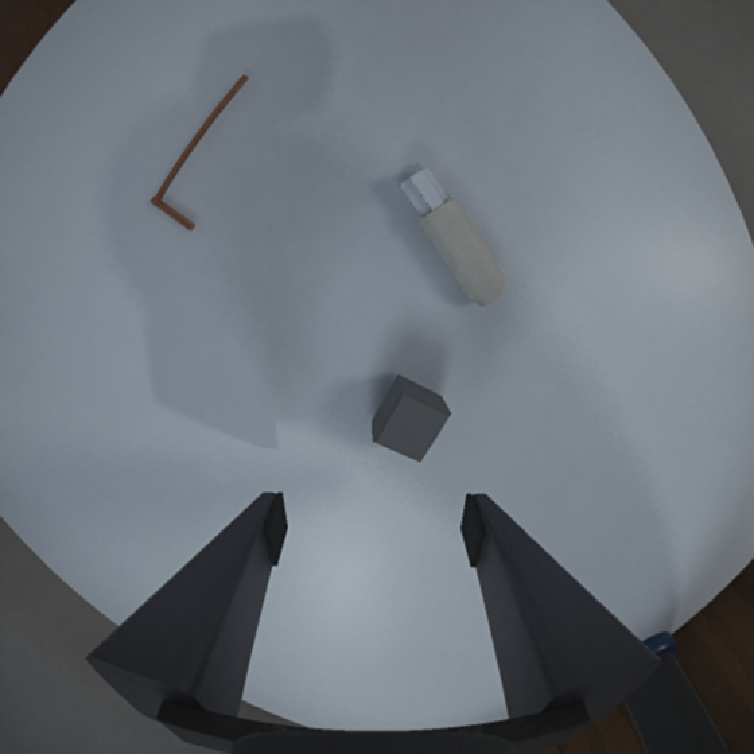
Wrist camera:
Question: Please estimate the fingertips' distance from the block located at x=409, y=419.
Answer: From the end effector fingertips to the block located at x=409, y=419 it is 3.7 centimeters.

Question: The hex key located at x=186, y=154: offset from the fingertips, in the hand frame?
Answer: Relative to the gripper's fingertips, the hex key located at x=186, y=154 is positioned 7.8 centimeters left, 13.7 centimeters up and 3.9 centimeters forward.

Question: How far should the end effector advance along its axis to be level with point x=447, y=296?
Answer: Looking down the gripper's axis, the fingertips are behind point x=447, y=296 by 4.3 centimeters.

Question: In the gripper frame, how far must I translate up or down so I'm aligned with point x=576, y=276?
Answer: In the end effector's frame, point x=576, y=276's up/down displacement from the approach line is 8.4 centimeters up.

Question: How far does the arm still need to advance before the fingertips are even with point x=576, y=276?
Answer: Depth-wise, along the approach, point x=576, y=276 lies in front of the fingers by 4.5 centimeters.

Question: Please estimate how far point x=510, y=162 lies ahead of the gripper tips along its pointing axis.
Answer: The gripper's remaining advance to be level with point x=510, y=162 is 4.6 centimeters.

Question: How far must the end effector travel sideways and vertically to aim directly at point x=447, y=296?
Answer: To face point x=447, y=296 head-on, the hand should translate 3.0 centimeters right and 7.2 centimeters up.

